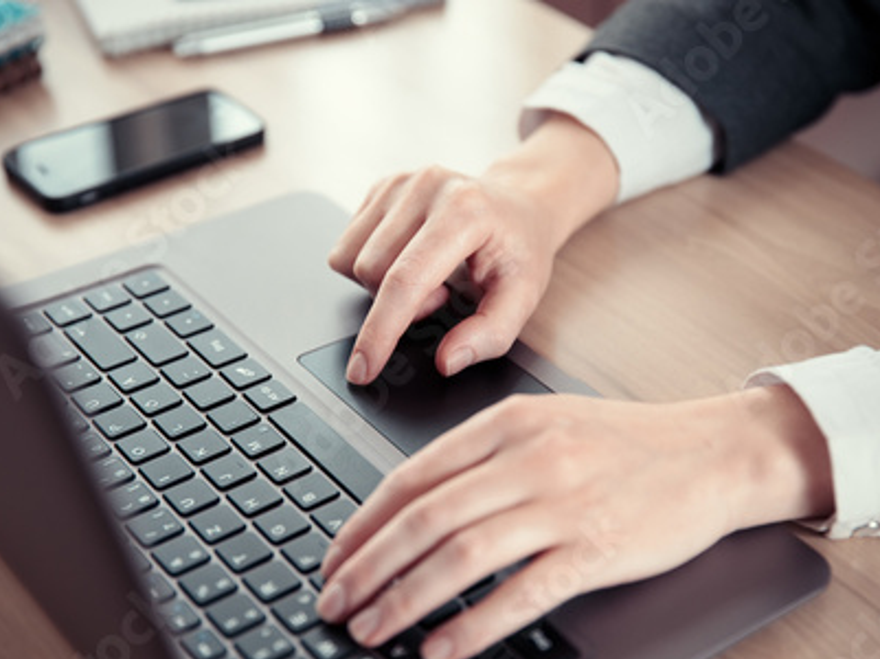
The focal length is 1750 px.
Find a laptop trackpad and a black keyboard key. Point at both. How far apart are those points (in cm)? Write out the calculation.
Laptop trackpad: at (418, 387), depth ≈ 65.9 cm
Black keyboard key: at (328, 449), depth ≈ 62.4 cm
Offset in the image plane ≈ 3.8 cm
Depth offset = 65.9 - 62.4 = 3.5 cm
Distance = √(offset in the image plane² + depth offset²) = √(3.8² + 3.5²) = 5.2 cm
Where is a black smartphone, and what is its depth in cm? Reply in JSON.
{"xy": [130, 148], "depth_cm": 77.7}
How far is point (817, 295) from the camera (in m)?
0.713
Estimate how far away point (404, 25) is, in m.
0.896
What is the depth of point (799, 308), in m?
0.706
